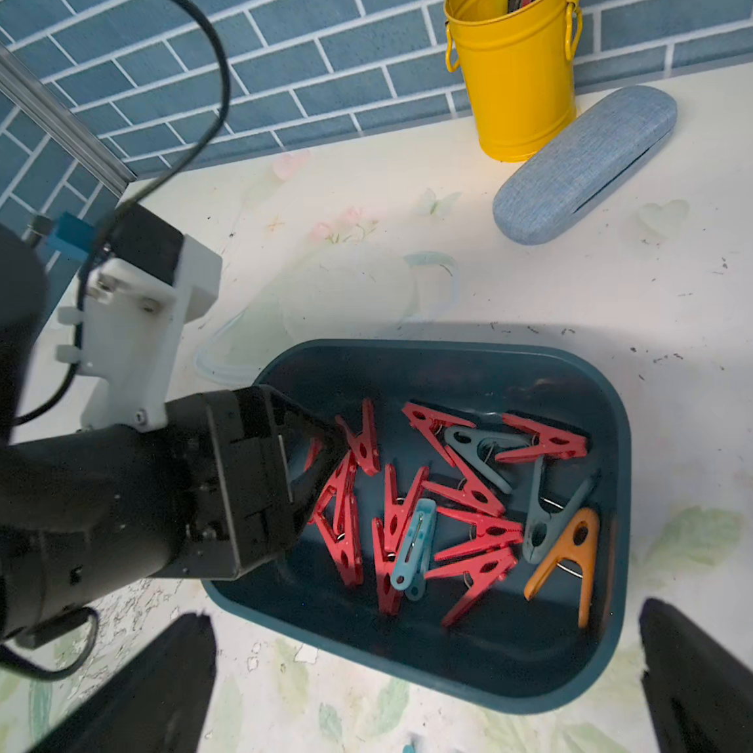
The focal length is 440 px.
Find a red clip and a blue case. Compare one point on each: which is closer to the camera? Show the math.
Red clip: pixel (563, 445), depth ≈ 28.0 cm
Blue case: pixel (620, 134), depth ≈ 34.3 cm
Comparison: 28.0 < 34.3
Answer: red clip
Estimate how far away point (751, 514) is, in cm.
24.2
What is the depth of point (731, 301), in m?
0.30
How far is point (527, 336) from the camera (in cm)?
33.8
